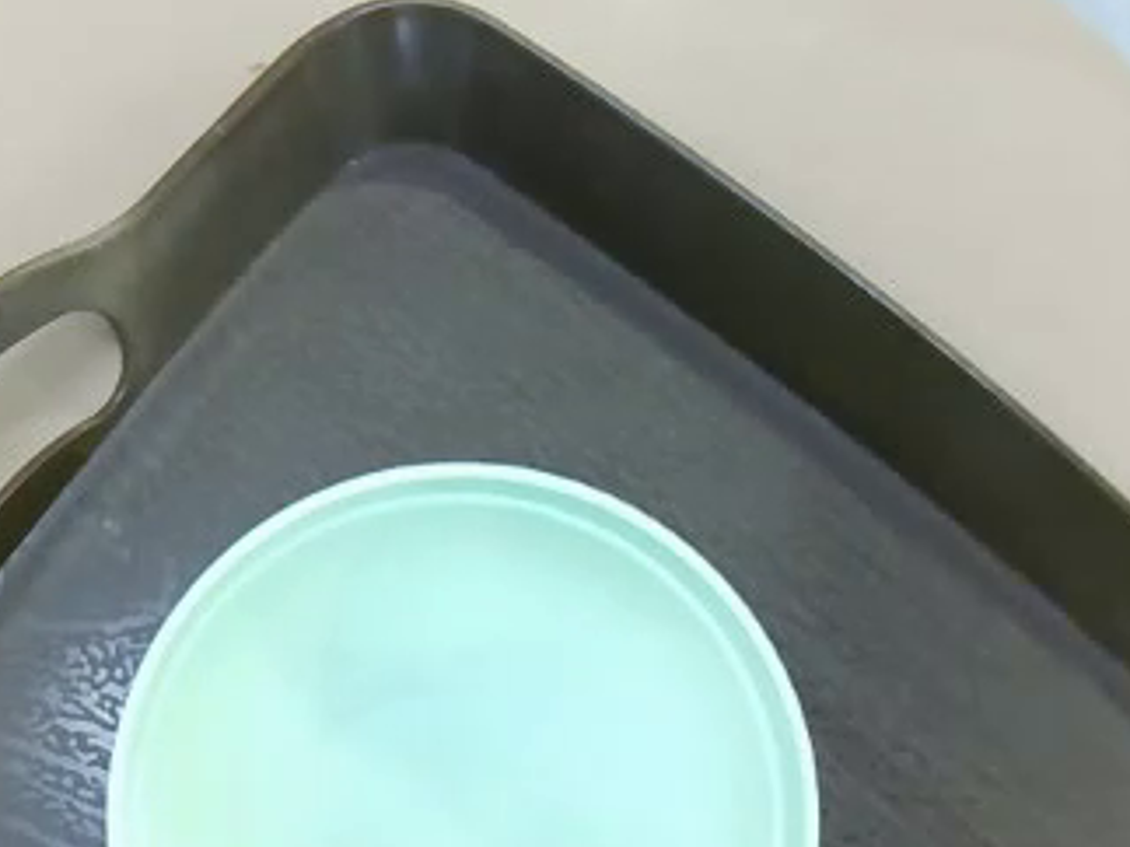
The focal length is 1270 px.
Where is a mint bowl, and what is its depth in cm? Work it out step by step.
Pixel: (463, 810)
Endpoints: (106, 822), (816, 822)
Size in the image = 816 - 106 = 710 px
True size ≈ 11.2 cm
Depth = focal length * true size / size in the image = 1270 * 11.2 / 710 = 20.0 cm
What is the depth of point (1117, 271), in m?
0.290
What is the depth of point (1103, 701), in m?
0.267
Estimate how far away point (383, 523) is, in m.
0.203
